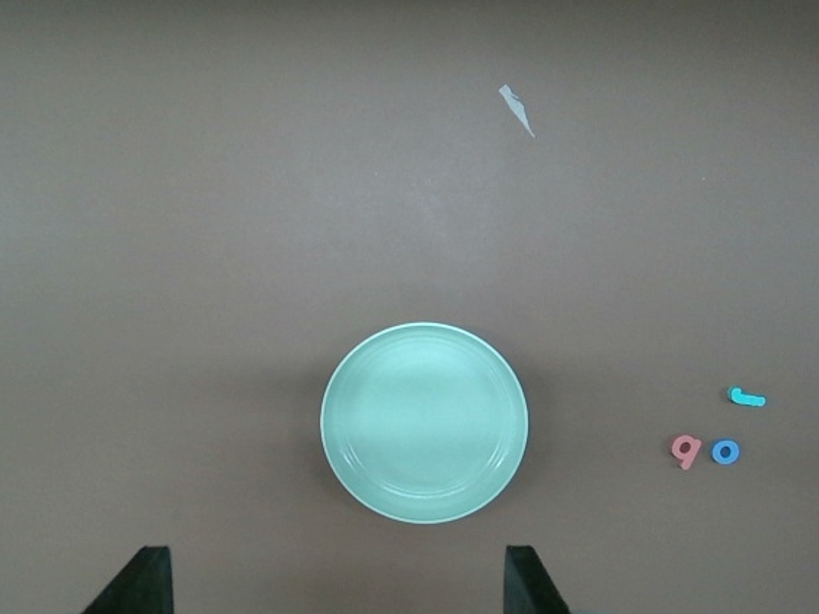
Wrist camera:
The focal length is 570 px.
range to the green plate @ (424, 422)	22.1 inches
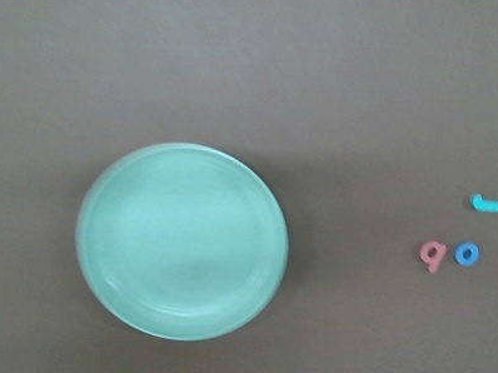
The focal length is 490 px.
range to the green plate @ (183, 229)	19.1 inches
